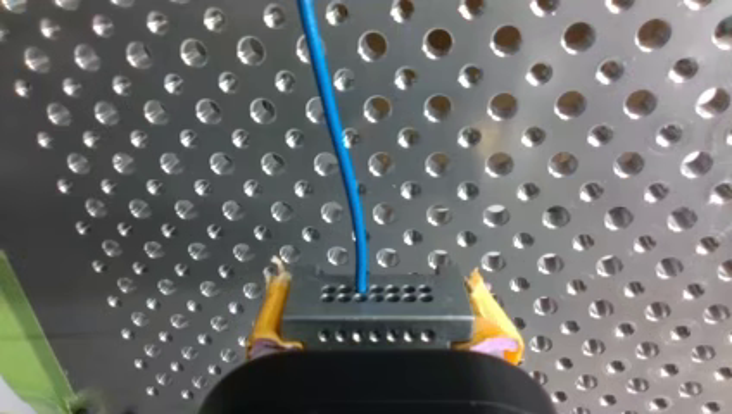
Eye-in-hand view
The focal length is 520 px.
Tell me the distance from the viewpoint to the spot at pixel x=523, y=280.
about 7.9 inches
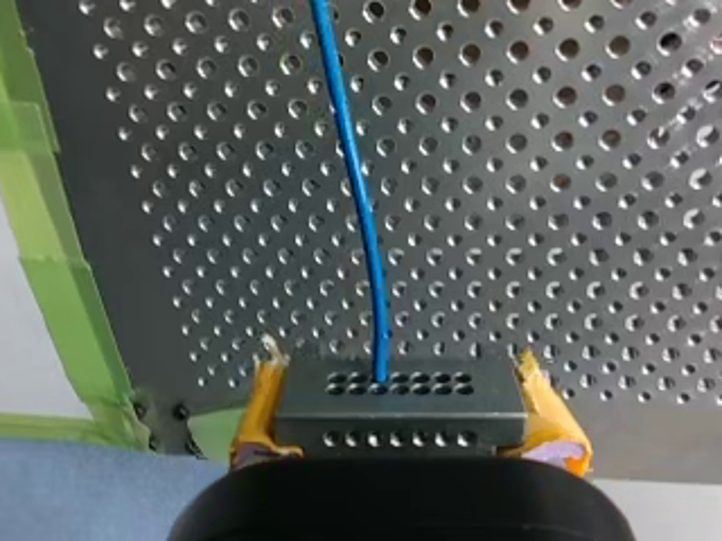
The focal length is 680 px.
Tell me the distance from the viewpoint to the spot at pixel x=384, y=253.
about 13.9 inches
